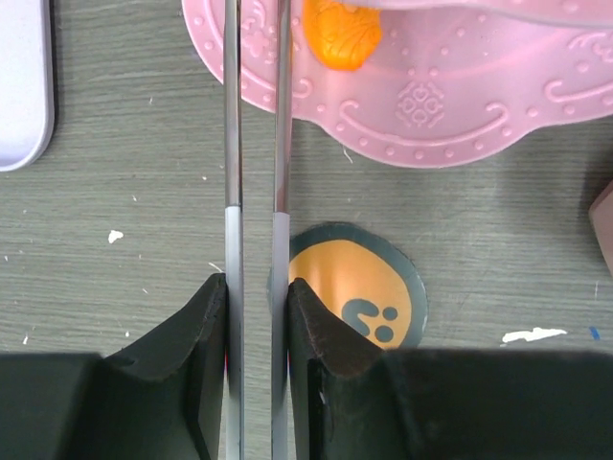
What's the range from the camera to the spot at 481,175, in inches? Roughly 8.1 inches
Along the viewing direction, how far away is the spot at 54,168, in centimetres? Roughly 23.3 centimetres
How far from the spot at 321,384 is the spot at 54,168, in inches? Roughly 9.3 inches
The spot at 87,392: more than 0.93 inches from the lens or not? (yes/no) Yes
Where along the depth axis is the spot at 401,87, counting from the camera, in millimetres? Roughly 195 millimetres
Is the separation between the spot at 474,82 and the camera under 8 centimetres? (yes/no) No
